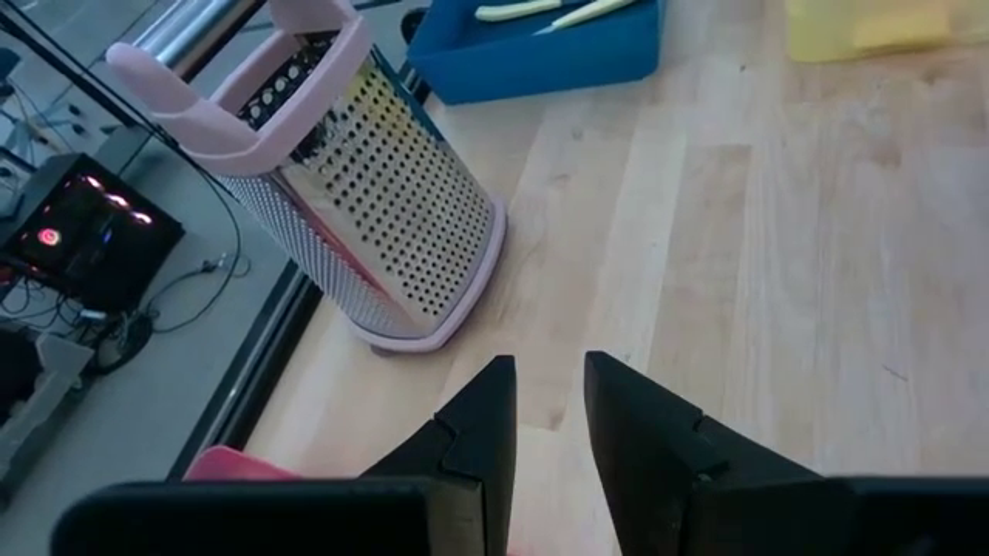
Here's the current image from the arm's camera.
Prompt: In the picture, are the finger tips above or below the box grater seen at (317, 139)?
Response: Below

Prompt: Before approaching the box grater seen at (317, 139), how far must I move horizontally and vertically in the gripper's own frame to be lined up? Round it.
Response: 11 cm to the left, 4 cm up

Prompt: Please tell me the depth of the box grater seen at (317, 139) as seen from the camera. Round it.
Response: Roughly 26 cm

